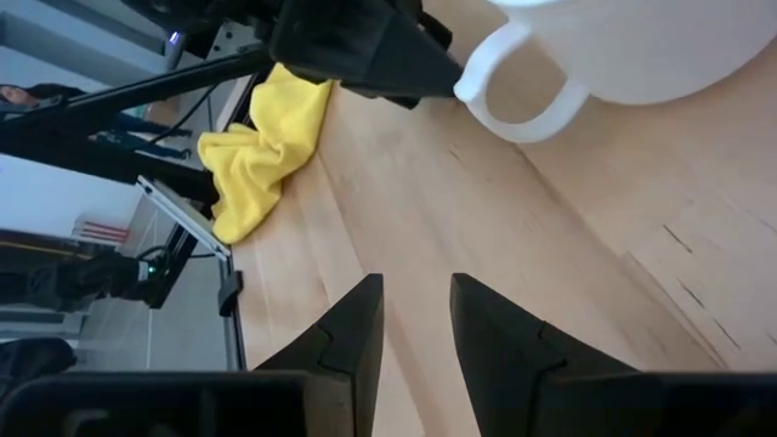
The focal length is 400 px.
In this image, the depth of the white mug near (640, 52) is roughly one hundred thirty-two millimetres.
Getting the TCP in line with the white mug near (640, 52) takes seventy-six millimetres right and sixty-three millimetres up.
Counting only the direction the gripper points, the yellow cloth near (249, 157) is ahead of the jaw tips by two hundred eighty-nine millimetres.
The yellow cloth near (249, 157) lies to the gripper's left.
